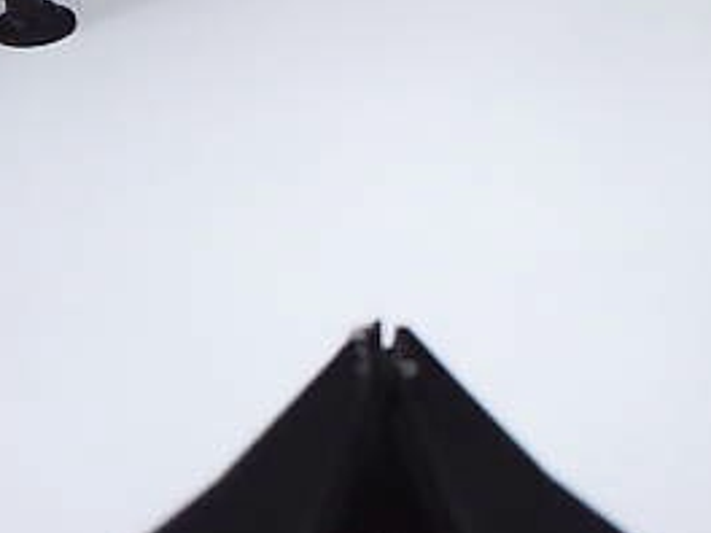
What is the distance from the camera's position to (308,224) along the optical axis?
0.326 meters

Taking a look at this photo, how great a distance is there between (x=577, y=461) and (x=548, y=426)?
0.43 inches

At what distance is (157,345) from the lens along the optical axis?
0.957ft

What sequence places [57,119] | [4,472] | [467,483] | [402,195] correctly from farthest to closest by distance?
1. [57,119]
2. [402,195]
3. [4,472]
4. [467,483]

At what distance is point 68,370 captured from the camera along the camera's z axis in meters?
0.287

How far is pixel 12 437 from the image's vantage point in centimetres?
27.2

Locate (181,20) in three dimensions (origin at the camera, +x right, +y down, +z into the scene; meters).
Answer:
(-0.060, -0.085, 0.418)

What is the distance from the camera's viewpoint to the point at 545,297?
0.301 meters

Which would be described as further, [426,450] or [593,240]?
[593,240]

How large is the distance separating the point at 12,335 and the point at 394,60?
0.158 m

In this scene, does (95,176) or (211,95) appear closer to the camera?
(95,176)

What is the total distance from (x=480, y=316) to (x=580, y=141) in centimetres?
8.2

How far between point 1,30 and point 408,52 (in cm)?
13.8

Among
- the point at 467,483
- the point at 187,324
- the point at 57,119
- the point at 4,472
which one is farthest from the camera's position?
the point at 57,119

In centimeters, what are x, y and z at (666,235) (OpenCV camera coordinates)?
(8.1, -0.8, 31.7)

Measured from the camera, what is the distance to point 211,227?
32.6 cm

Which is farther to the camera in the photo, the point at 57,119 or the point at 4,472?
the point at 57,119

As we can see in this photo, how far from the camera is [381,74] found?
0.386 m

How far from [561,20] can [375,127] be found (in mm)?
92

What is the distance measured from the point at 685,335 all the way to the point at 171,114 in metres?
0.169

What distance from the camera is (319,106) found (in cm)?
37.2

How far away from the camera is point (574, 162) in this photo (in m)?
0.344

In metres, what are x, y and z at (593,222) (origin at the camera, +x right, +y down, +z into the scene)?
(0.063, -0.012, 0.323)
